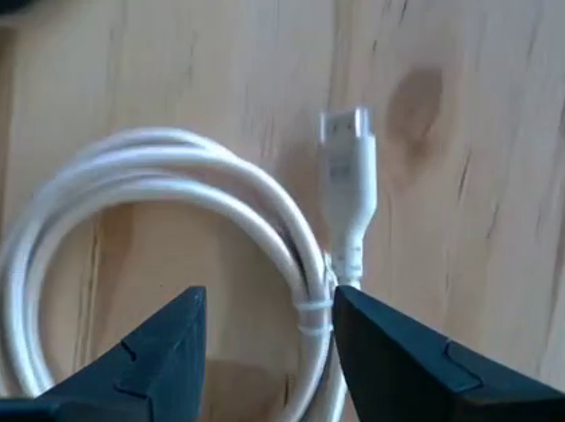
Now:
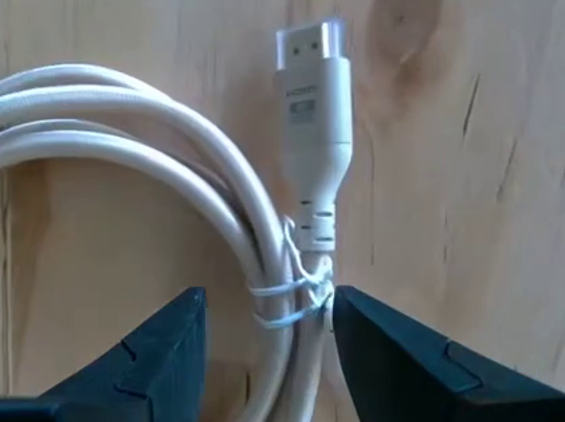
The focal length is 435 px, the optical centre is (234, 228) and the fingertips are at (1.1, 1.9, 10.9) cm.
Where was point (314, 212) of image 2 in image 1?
[347, 247]
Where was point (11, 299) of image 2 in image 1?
[93, 313]
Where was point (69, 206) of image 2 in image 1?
[149, 238]
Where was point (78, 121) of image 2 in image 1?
[164, 173]
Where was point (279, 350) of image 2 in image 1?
[317, 356]
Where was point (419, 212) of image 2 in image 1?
[427, 251]
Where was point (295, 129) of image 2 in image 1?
[334, 186]
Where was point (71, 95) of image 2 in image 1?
[160, 153]
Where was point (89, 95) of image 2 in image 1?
[174, 153]
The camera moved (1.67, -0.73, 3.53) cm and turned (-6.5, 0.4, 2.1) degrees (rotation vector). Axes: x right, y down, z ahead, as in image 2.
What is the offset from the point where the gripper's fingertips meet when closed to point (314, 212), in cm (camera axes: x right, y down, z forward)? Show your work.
Match in image 1: (347, 247)
Lens distortion: small
Corrected for the turn = (347, 247) rotated by (6.5, -0.4, -2.1) degrees = (344, 194)
Parallax in x = 344 − 314 = 30 px
Pixels from centre = 344 − 234 = 110 px
Depth = (focal length × move right − pixels from centre × move ahead) / parallax = (435 × 1.67 − 110 × 3.53) / 30 = (726.45 − 388.3) / 30 = 338.15 / 30 = 11.3 cm
Right of the camera = (x − centre x) × depth / focal length = (314 − 234) × 11.3 / 435 = 2.1 cm
Down from the camera = (y − centre y) × depth / focal length = (212 − 228) × 11.3 / 435 = -0.4 cm
Offset = (right, down, depth) − fingertips = (2.1, -0.4, 11.3) − (1.1, 1.9, 10.9) = (1.0, -2.3, 0.4) cm
Between the fingers? no
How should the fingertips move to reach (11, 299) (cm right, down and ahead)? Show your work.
Match in image 1: (93, 313)
Lens distortion: small
Corrected for the turn = (93, 313) rotated by (6.5, -0.4, -2.1) degrees = (94, 268)
Parallax in x = 94 − 11 = 83 px
Pixels from centre = 94 − 234 = -140 px
Depth = (focal length × move right − pixels from centre × move ahead) / parallax = (435 × 1.67 − (-140) × 3.53) / 83 = (726.45 − (-494.2)) / 83 = 1220.65 / 83 = 14.7 cm
Right of the camera = (x − centre x) × depth / focal length = (11 − 234) × 14.7 / 435 = -7.5 cm
Down from the camera = (y − centre y) × depth / focal length = (299 − 228) × 14.7 / 435 = 2.4 cm
Offset = (right, down, depth) − fingertips = (-7.5, 2.4, 14.7) − (1.1, 1.9, 10.9) = (-8.6, 0.5, 3.8) cm
Between the fingers? no
